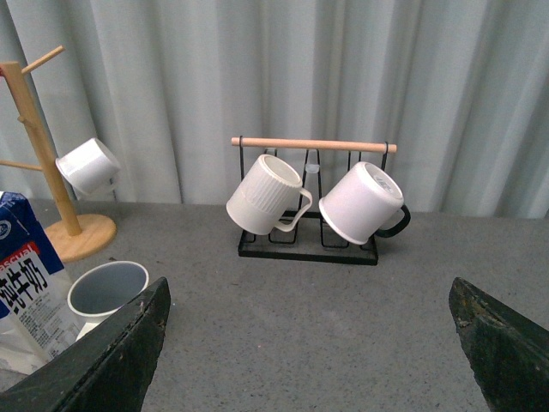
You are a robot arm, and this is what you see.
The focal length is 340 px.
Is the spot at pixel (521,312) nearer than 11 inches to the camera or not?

No

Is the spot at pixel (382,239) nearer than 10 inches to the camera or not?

No

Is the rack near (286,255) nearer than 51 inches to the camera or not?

Yes

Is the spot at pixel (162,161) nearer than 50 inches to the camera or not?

Yes

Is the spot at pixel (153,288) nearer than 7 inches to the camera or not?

Yes

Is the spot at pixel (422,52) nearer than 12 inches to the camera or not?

No

